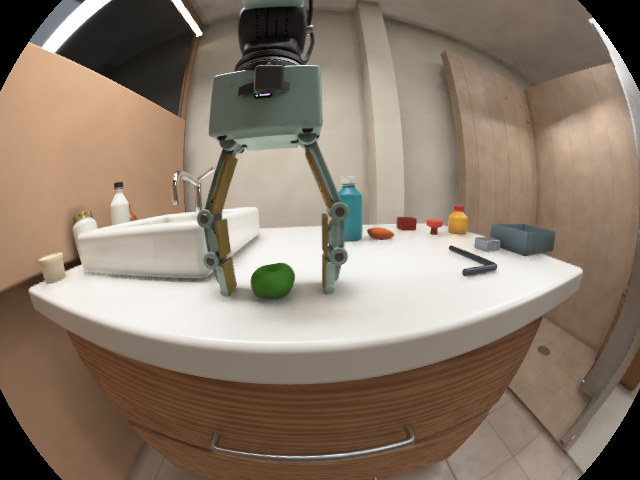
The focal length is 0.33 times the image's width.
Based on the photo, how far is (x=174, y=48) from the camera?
65.0cm

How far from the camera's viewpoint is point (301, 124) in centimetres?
18.3

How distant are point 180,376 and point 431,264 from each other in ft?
1.40

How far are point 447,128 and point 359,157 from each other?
0.76 m

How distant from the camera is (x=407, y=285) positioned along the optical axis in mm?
255

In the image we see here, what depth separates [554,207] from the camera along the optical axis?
3.247 ft

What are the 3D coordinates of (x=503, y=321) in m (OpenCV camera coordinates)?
(0.214, 0.095, 0.170)

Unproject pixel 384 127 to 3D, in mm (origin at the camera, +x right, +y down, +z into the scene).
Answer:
(366, -638, 1052)

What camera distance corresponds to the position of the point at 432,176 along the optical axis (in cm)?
128.3

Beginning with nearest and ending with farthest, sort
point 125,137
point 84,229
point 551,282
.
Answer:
point 551,282, point 84,229, point 125,137

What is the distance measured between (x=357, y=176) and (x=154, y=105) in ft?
3.98

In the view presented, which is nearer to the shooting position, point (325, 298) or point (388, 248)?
point (325, 298)

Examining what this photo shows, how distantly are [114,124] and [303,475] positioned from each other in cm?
127.2

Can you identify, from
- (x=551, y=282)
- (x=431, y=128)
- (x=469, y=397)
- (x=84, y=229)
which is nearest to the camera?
(x=551, y=282)

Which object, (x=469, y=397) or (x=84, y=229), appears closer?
(x=469, y=397)

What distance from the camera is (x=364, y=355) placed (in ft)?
0.52

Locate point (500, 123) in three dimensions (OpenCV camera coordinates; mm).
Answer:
(1399, -903, 1044)

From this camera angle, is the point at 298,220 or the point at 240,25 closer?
the point at 240,25

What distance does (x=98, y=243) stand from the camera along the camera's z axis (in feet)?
0.83

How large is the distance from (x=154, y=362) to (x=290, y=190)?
1.18 meters

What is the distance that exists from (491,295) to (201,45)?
6.804 ft

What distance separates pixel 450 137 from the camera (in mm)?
1230

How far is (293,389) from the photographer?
215 mm
